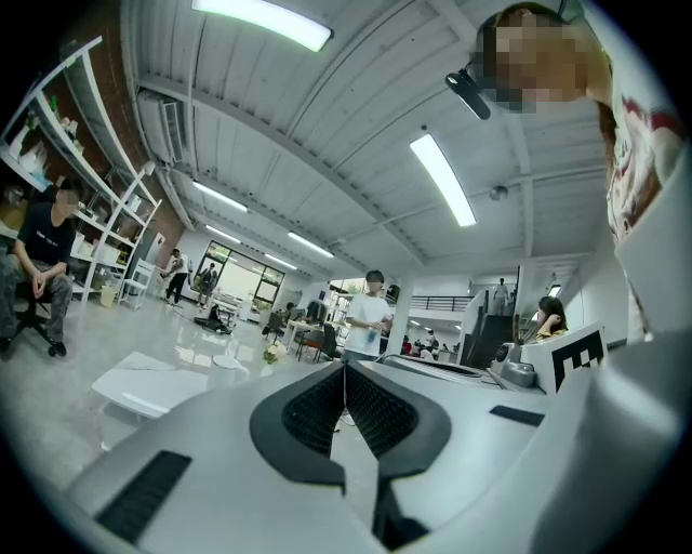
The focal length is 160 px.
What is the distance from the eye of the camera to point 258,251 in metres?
5.194

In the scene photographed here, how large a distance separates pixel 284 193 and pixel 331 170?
3.837 ft

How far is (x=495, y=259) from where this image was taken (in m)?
2.445

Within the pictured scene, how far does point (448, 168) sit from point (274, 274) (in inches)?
213.83

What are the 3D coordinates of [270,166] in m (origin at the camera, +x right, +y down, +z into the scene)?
(-1.164, -1.760, 2.150)

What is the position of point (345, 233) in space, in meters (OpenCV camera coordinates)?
(0.011, -0.999, 3.578)

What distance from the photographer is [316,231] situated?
3.796 metres

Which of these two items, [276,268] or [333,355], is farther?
[276,268]

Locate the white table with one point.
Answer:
(146, 385)

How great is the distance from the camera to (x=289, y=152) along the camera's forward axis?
1650 millimetres

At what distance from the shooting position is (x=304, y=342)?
3498 millimetres

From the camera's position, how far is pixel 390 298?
139.30 inches

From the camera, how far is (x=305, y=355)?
3918 millimetres

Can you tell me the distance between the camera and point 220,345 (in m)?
2.454

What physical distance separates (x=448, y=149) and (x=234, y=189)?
3833mm

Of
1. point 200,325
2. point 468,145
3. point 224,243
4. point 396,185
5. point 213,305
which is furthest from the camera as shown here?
point 224,243

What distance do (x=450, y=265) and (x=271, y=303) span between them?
5365mm

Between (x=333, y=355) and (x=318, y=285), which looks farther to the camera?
(x=318, y=285)
